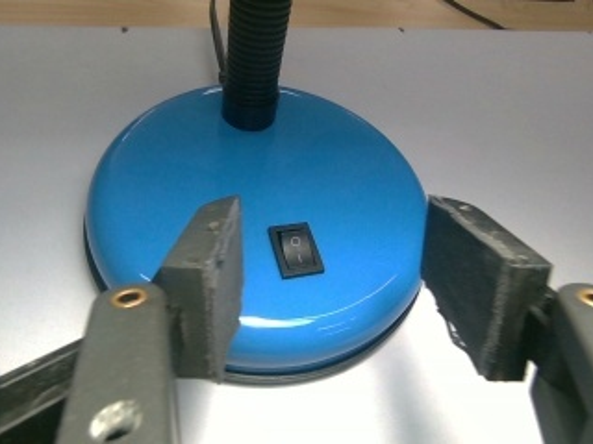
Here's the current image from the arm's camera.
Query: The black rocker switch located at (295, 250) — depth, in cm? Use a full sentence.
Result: The black rocker switch located at (295, 250) lies at roughly 13.9 centimeters from the camera.
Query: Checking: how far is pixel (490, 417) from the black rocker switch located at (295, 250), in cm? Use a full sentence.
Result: Pixel (490, 417) and the black rocker switch located at (295, 250) sit about 9.0 centimeters from each other.
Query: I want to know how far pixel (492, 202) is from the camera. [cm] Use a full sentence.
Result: Pixel (492, 202) sits 20.9 centimeters from the camera.
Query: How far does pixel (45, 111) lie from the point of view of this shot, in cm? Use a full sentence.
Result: In camera coordinates, pixel (45, 111) has a depth of 19.7 centimeters.
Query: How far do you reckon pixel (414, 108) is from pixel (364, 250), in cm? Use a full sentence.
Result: Measured in 3D, the distance from pixel (414, 108) to pixel (364, 250) is 14.0 centimeters.
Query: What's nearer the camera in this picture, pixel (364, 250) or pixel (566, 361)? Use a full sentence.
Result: Comparing how far pixel (364, 250) and pixel (566, 361) are from the camera, the nearer is pixel (566, 361).
